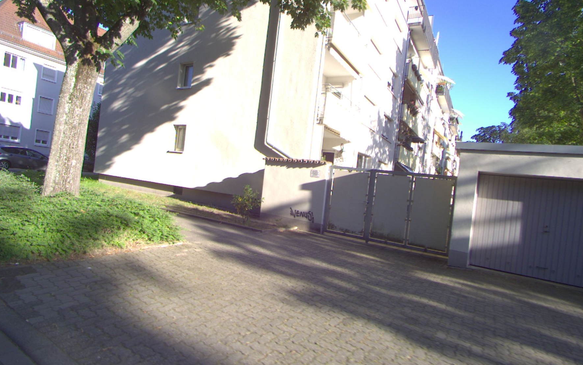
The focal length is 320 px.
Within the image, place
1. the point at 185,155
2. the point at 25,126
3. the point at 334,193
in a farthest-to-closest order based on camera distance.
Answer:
the point at 25,126 → the point at 185,155 → the point at 334,193

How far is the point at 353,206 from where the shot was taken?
8856 mm

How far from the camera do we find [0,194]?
17.6 ft

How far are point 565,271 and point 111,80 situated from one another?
19645mm

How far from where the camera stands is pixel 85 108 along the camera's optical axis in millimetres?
5923

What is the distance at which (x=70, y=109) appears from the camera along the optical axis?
18.8 ft

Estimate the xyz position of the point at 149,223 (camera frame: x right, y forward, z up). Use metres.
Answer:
(-2.40, 5.52, -0.67)

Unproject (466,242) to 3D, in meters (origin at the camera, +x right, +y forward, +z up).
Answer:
(3.63, 6.63, -1.20)

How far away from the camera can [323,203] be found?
925cm

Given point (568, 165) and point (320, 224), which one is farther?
point (320, 224)

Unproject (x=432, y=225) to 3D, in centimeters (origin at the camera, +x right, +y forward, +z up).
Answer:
(342, 779, -100)

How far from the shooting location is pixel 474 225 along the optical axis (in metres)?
6.78

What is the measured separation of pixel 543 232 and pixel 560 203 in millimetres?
601

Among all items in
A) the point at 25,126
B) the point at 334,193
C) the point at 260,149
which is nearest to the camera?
the point at 334,193

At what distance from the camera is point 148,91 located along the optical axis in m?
15.6

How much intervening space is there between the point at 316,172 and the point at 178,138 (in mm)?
8172

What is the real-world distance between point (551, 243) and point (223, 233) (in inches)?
265

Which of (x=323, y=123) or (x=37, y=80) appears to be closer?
(x=323, y=123)

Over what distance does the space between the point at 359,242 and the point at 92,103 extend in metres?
6.78

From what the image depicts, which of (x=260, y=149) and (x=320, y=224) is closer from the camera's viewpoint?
(x=320, y=224)

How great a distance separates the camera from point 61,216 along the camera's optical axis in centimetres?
463

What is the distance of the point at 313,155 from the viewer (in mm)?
11512

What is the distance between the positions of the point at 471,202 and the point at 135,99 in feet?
50.7
